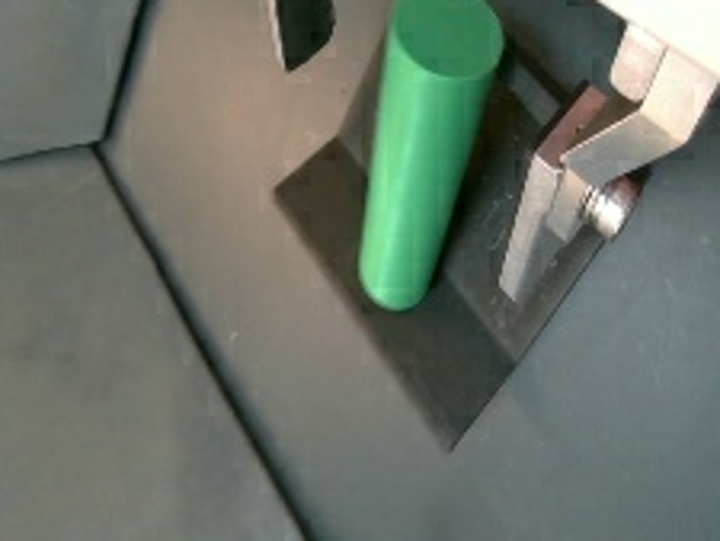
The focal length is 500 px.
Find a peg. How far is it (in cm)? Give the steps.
Position in the image: (424, 142)
Opposite edges: (375, 137), (469, 154)
Size in the image = √((469 − 375)² + (154 − 137)²) = 96 px
Real size ≈ 3.0 cm
Distance = focal length × real size ÷ size in the image = 500 × 3.0 ÷ 96 = 15.6 cm
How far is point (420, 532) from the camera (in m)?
0.25
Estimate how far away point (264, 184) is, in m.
0.29
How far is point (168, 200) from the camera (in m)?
0.34
